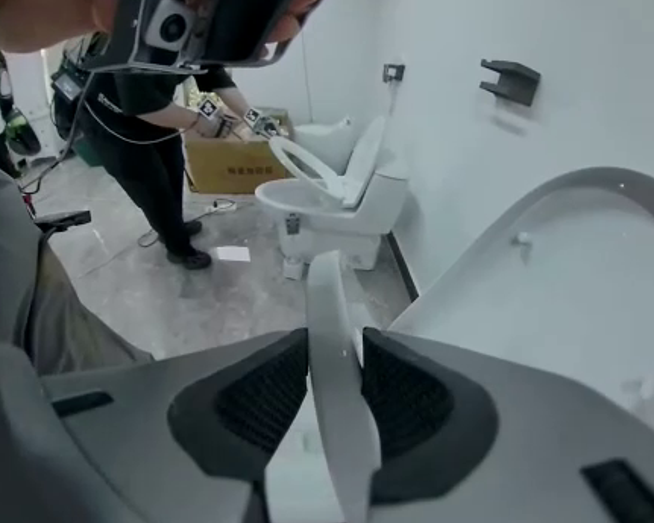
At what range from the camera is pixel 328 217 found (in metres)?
1.030

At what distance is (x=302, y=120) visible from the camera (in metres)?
2.274

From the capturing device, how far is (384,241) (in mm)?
1516

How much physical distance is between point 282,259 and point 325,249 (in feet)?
0.850

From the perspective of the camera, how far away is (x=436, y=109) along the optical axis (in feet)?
2.787

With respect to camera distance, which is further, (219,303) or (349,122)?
(349,122)

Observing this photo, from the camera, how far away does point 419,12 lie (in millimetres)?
786

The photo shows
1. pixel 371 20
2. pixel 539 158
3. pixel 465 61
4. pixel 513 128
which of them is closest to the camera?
pixel 539 158

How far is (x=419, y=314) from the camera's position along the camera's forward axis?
483 mm

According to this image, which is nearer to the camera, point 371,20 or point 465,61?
point 465,61

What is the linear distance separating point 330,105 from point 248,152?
4.177 feet

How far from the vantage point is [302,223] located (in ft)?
3.407

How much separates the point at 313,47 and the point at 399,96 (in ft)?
4.366

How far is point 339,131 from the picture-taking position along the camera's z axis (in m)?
1.832

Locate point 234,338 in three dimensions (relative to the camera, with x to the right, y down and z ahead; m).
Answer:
(-0.388, 0.335, 0.947)

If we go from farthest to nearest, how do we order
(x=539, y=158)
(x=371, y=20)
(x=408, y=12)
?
(x=371, y=20), (x=408, y=12), (x=539, y=158)

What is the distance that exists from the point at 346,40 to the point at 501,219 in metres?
2.523

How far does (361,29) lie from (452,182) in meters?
2.101

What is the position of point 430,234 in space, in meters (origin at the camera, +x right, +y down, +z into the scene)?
(0.488, -0.118, 1.021)

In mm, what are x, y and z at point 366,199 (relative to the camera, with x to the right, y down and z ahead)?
(174, -270, 967)

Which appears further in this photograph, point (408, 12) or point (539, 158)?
point (408, 12)

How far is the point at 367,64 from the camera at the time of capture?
1789 mm

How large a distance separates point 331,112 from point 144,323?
8.178 feet
